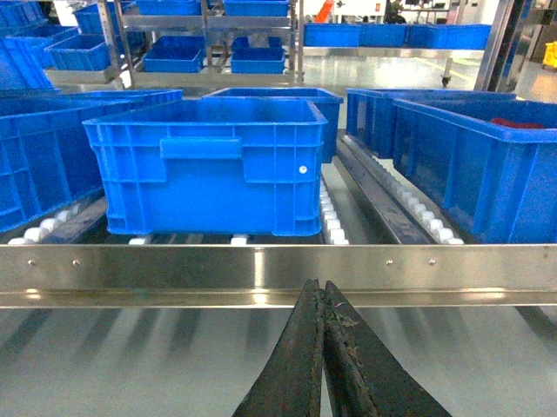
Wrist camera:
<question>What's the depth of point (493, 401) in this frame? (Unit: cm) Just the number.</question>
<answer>65.0</answer>
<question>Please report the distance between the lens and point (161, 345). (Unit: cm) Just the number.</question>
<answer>75.3</answer>
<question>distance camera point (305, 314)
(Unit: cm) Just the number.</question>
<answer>8.2</answer>
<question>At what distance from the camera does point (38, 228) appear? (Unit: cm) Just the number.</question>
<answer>53.4</answer>
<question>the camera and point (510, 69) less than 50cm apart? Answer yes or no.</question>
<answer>No</answer>
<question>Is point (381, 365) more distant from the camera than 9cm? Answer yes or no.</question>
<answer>No</answer>
